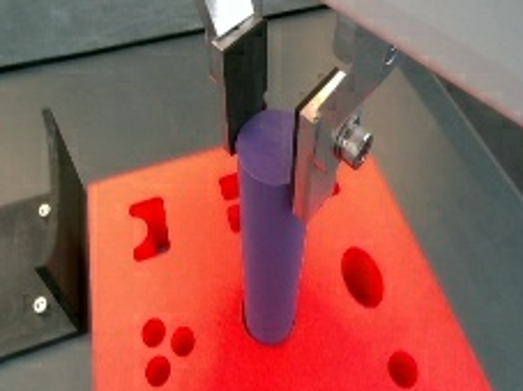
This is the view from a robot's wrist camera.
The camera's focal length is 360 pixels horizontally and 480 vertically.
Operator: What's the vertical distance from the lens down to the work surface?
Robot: 10.4 in
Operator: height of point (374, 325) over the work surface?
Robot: 1.9 in
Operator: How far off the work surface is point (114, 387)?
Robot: 1.9 in
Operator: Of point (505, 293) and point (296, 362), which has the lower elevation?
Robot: Point (505, 293)
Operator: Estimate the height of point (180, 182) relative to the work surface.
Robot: 1.9 in
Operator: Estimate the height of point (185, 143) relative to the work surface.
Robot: 0.0 in
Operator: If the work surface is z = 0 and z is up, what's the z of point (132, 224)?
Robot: 1.9 in
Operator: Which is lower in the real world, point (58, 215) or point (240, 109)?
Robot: Point (58, 215)
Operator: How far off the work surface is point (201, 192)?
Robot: 1.9 in
